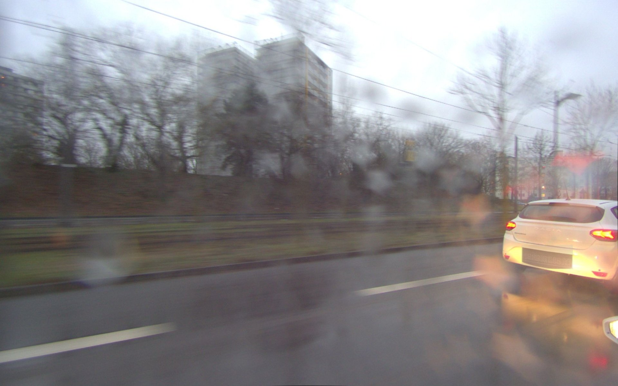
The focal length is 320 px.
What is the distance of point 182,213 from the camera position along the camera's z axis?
77.5 ft

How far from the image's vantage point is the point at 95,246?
7.62m

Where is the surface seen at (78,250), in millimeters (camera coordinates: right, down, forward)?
(-5190, 1187, 7070)

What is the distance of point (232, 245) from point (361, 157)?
3851 centimetres

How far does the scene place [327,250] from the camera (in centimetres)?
761

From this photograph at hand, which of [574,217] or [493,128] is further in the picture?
[493,128]

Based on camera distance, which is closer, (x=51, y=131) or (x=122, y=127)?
(x=51, y=131)

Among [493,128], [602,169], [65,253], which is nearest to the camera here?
[65,253]

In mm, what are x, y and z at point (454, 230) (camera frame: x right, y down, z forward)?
(5352, 1262, 11838)

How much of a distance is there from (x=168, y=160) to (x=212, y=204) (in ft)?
16.7

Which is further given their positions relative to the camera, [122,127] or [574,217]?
[122,127]

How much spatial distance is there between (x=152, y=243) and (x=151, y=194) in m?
21.1

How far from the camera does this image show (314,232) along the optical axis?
36.0 ft

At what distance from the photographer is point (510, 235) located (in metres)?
5.35

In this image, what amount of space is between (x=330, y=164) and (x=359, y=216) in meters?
24.2

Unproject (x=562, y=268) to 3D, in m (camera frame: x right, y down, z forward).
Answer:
(3.74, 1.05, 4.72)

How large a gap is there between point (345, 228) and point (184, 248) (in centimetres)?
641

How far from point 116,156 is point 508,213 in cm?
3181

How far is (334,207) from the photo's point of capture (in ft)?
113

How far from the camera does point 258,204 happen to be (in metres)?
30.8

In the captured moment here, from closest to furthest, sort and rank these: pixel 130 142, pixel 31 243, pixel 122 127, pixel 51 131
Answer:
1. pixel 31 243
2. pixel 51 131
3. pixel 122 127
4. pixel 130 142

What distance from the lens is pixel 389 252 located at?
8.35 m

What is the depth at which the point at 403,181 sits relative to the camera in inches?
486
